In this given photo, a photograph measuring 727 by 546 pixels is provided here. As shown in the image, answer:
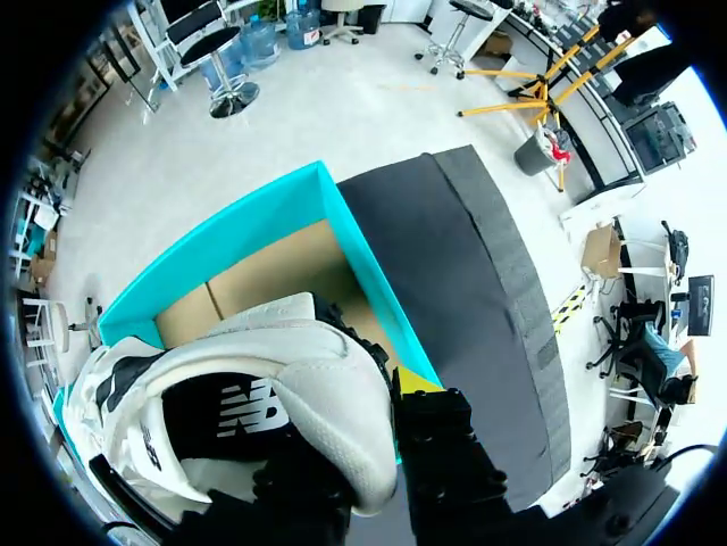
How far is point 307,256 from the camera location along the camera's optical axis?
317 mm

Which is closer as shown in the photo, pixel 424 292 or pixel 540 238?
pixel 424 292

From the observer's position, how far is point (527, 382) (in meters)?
0.37

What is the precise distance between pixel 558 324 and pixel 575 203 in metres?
1.03

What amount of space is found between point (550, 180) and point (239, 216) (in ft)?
6.53

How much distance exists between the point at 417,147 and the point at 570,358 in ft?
5.99

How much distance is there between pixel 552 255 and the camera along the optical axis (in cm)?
131.5

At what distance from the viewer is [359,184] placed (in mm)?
345

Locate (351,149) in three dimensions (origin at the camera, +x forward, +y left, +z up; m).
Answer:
(1.159, 0.162, 0.712)

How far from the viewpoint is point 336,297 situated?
32.1 centimetres

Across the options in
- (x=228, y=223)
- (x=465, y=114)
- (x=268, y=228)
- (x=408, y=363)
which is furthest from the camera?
(x=465, y=114)

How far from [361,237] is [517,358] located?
36.5cm

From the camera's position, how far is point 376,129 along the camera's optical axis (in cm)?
119.1

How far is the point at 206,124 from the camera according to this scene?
1022 millimetres

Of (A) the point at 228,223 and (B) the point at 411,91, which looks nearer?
(A) the point at 228,223

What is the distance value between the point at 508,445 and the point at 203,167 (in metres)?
1.79

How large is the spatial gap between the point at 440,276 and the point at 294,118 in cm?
136.9

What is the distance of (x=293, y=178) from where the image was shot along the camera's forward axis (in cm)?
19.0

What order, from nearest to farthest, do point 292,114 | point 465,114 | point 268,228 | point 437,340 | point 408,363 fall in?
point 268,228
point 408,363
point 437,340
point 292,114
point 465,114

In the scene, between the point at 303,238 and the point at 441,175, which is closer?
the point at 303,238

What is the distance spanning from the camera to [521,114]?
1415 millimetres

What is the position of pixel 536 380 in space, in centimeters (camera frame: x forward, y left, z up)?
(37.8, -31.4, -20.3)

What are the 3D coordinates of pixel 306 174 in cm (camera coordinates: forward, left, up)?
(19.5, 6.9, 9.6)
